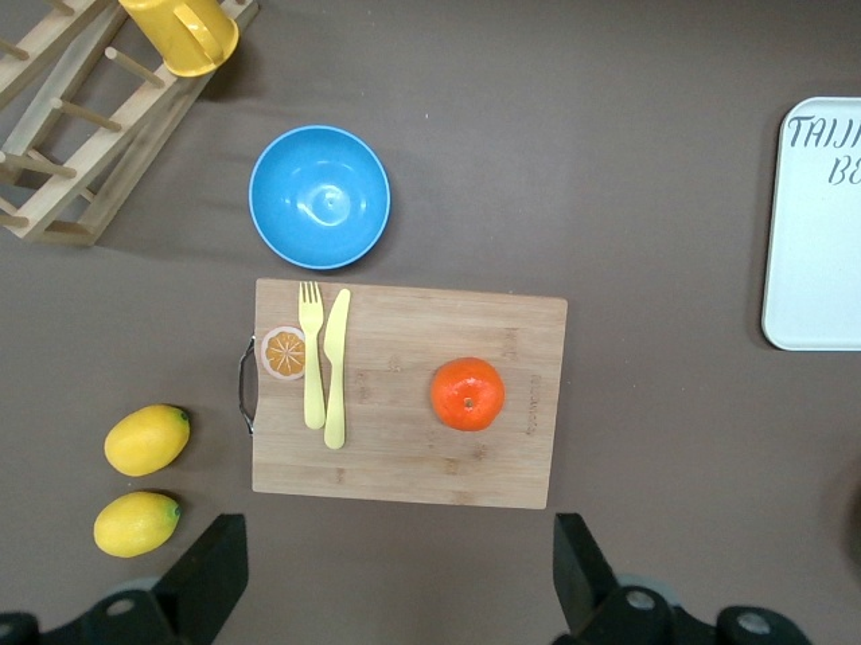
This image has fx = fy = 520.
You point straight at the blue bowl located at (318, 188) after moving 11 centimetres to the left and 17 centimetres up.
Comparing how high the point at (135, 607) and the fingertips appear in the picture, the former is lower.
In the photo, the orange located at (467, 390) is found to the right of the gripper.
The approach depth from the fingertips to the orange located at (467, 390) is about 34 centimetres.
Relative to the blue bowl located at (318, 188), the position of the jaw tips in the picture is lower.
